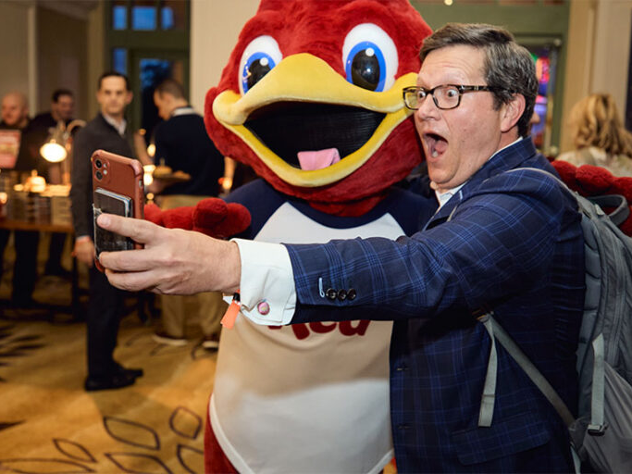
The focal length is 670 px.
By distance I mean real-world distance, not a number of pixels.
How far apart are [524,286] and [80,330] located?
3957 millimetres

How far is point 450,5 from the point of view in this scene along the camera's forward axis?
22.7 ft

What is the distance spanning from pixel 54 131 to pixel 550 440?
4.71m

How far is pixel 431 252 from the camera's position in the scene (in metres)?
1.01

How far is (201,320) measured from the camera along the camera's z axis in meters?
4.25

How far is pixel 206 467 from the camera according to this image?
173 centimetres

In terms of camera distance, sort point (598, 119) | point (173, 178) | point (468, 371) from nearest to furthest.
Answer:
point (468, 371)
point (598, 119)
point (173, 178)

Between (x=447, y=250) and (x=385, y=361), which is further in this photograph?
(x=385, y=361)

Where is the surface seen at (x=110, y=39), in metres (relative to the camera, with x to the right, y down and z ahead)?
(-2.99, -2.88, 9.82)

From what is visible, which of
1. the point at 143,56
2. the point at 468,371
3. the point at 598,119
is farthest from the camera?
the point at 143,56

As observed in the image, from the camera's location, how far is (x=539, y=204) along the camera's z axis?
1122mm

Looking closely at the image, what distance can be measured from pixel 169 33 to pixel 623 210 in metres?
9.12

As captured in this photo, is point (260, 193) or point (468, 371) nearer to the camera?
point (468, 371)

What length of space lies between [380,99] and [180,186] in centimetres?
281

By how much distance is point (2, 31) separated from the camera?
755 cm

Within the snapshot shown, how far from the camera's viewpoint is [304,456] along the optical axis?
1.59 meters

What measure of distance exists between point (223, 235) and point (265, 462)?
22.1 inches

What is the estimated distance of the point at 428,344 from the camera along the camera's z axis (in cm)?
129

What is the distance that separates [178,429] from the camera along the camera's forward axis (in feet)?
10.1

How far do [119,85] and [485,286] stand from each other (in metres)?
2.88

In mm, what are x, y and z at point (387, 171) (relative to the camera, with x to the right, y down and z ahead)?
(171, -156, 1597)

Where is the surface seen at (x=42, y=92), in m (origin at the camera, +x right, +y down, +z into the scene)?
(-3.64, -1.92, 8.98)
